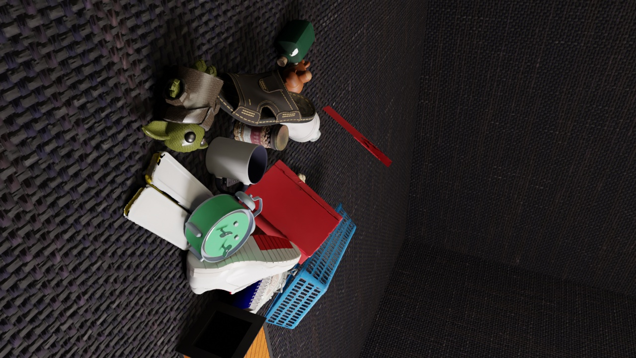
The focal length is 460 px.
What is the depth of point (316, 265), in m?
1.29
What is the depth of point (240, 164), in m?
0.87
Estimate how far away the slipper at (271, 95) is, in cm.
91.0
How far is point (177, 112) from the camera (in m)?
0.72
